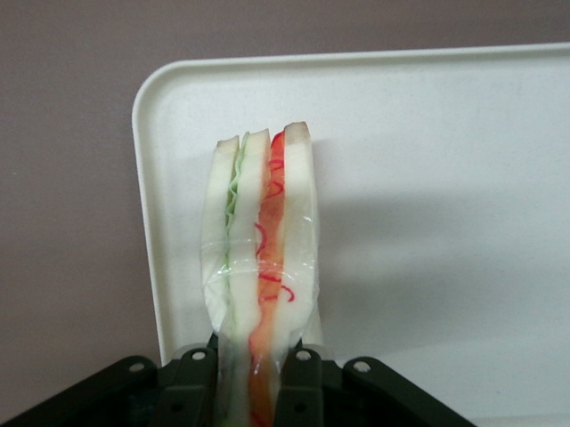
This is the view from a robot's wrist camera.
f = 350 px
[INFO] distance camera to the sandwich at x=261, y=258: 128 mm.
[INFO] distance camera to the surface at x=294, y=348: 126 mm.
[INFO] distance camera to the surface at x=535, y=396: 247 mm.
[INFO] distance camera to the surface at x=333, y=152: 214 mm.
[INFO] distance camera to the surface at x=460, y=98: 211 mm.
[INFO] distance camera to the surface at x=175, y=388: 95 mm.
